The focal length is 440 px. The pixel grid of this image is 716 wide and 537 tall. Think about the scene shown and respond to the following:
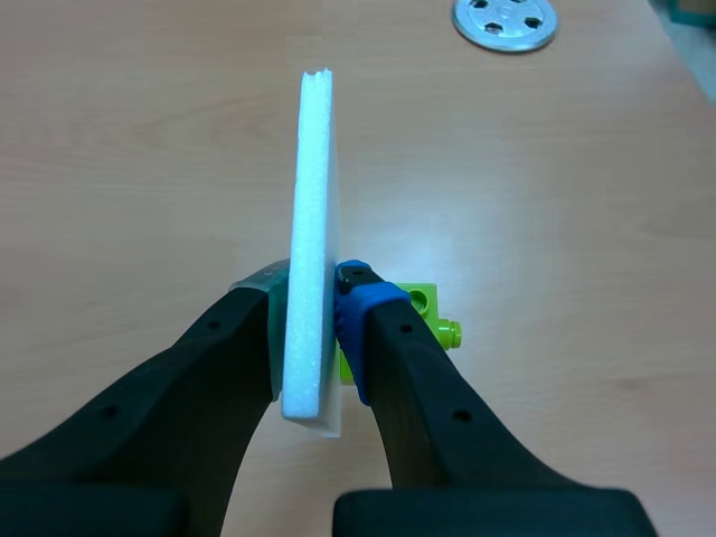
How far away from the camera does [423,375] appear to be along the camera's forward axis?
7.4 cm

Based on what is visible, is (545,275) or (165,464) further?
(545,275)

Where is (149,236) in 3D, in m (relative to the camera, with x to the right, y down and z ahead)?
(-0.122, -0.017, 0.246)

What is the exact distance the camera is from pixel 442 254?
0.253 m

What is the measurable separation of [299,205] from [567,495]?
72 mm

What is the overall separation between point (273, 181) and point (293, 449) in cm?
15.3

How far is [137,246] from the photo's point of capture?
0.797 feet

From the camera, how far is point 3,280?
0.229 meters

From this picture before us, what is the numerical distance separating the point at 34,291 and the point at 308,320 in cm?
21.3

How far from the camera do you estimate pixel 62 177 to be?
0.853 ft

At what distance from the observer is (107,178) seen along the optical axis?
26.2 cm

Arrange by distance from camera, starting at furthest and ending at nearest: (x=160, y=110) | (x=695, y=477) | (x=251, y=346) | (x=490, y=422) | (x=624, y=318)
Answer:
(x=160, y=110), (x=624, y=318), (x=695, y=477), (x=251, y=346), (x=490, y=422)

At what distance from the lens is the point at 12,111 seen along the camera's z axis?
0.918 ft

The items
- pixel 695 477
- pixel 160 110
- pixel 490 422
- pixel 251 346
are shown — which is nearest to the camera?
pixel 490 422

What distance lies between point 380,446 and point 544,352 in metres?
0.099

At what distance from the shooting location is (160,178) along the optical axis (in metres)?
0.264

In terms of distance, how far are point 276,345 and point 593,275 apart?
21.2 cm

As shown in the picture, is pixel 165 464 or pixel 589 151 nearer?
pixel 165 464

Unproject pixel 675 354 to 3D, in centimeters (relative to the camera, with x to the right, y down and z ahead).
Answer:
(16.9, 4.8, 23.5)

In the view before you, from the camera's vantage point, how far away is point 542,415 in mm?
216

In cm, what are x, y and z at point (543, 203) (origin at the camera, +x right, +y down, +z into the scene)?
(11.2, -4.0, 27.4)

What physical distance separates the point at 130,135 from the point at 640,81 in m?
0.368

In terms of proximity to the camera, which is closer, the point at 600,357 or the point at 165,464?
the point at 165,464
